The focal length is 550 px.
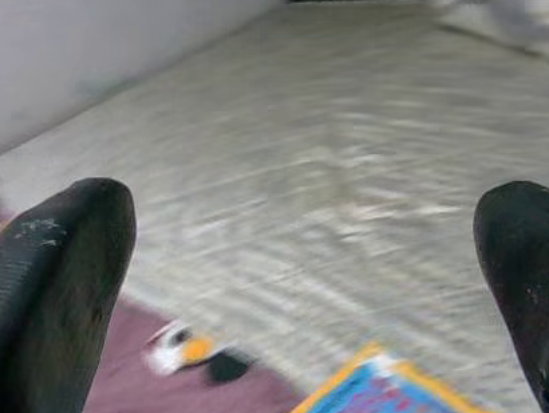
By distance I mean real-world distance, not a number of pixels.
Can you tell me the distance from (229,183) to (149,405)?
1.494 ft

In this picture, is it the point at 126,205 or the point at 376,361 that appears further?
the point at 376,361

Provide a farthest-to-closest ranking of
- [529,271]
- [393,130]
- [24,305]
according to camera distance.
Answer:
[393,130] > [529,271] > [24,305]

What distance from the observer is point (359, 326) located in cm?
62.3

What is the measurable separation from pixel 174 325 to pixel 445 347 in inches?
12.37

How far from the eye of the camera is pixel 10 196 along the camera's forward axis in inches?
44.40

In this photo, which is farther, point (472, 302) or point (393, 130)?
point (393, 130)

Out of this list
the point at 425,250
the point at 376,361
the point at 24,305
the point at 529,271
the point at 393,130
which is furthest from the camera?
the point at 393,130

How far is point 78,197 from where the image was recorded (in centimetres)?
8.4

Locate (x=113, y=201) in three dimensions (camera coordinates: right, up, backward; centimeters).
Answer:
(-2.7, 0.1, -9.2)

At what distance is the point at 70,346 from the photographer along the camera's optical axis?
75 mm

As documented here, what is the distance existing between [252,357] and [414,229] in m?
0.275

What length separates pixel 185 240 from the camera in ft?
2.759

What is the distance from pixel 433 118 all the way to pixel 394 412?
1.956 ft

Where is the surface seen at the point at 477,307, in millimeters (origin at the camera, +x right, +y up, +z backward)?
(221, -110, -604)

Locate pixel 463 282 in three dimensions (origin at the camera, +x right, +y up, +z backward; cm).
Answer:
(21.8, -8.7, -63.6)

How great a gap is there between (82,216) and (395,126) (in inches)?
37.13

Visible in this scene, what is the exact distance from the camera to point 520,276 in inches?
3.39

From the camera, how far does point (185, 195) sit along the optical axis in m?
0.956

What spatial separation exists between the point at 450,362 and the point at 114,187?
0.532 m

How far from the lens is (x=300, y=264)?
0.733 metres

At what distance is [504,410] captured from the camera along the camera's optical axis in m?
0.505

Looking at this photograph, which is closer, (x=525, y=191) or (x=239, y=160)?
(x=525, y=191)
